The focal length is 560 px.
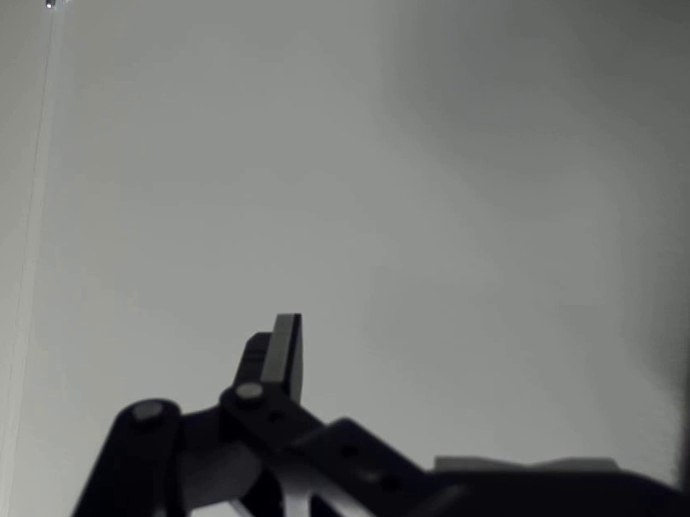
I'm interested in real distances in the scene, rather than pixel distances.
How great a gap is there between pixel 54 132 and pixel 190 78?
27.1 cm

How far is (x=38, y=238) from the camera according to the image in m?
0.609

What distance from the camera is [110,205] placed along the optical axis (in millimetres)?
496

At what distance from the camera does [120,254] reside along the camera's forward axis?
0.474m

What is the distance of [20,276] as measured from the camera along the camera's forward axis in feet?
2.086

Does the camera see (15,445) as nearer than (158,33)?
No

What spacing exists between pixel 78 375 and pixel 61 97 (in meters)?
0.298

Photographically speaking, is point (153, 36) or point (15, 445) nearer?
point (153, 36)

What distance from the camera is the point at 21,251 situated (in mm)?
643

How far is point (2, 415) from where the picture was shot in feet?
2.110

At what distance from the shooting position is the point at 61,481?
52.0cm

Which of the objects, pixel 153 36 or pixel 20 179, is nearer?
pixel 153 36

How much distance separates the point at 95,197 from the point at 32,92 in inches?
9.42

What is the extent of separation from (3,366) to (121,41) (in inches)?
15.87

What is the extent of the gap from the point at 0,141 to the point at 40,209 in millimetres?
194

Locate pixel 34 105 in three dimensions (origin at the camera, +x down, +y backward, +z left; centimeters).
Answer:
(-17.7, -65.1, 36.0)

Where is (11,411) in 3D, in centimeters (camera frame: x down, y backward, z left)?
(17.1, -62.4, 37.4)

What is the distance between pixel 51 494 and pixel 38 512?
43 mm

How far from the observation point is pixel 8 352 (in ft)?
2.118

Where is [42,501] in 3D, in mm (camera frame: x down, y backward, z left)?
(241, -550, 299)

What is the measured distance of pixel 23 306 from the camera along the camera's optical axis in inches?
24.56
